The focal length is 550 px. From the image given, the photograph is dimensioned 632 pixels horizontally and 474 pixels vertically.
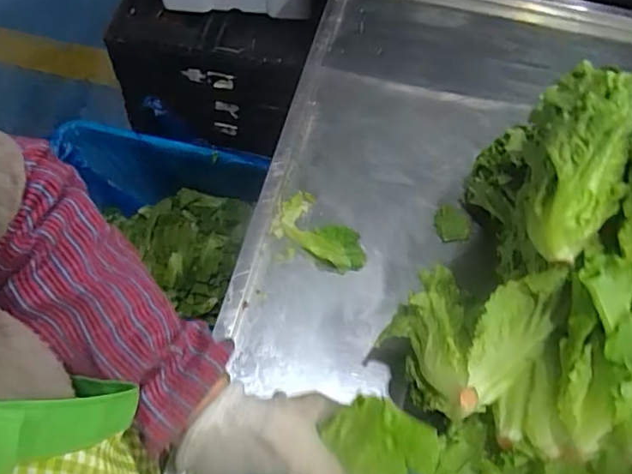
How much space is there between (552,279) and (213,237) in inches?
38.44

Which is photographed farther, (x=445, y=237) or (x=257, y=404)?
(x=445, y=237)

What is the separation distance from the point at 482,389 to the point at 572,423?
6.0 centimetres

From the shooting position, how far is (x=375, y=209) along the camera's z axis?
0.63m

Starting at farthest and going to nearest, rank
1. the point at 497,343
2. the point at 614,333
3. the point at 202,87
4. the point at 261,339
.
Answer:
1. the point at 202,87
2. the point at 261,339
3. the point at 497,343
4. the point at 614,333

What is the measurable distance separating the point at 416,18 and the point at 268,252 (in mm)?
463

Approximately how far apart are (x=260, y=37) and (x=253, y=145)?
0.24 m

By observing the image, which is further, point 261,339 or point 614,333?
point 261,339

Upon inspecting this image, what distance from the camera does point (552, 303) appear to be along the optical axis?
0.38 meters

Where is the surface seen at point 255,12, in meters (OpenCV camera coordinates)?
(-0.117, -0.434, 1.059)

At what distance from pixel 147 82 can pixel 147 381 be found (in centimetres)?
90.8

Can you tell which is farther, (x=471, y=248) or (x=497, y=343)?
(x=471, y=248)

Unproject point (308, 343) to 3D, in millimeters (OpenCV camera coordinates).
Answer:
(-8, 108, 558)

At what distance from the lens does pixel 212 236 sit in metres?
1.27

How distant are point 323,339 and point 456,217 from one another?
0.21m

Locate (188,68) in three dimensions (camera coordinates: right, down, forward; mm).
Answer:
(-246, -325, 1057)

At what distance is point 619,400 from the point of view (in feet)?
1.08

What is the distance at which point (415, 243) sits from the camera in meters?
0.61

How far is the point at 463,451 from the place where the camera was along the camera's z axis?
17.18 inches

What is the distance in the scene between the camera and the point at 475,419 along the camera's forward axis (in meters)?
0.44

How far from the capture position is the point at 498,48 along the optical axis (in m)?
0.85

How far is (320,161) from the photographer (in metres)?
0.66

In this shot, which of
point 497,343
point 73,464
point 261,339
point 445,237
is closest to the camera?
point 73,464
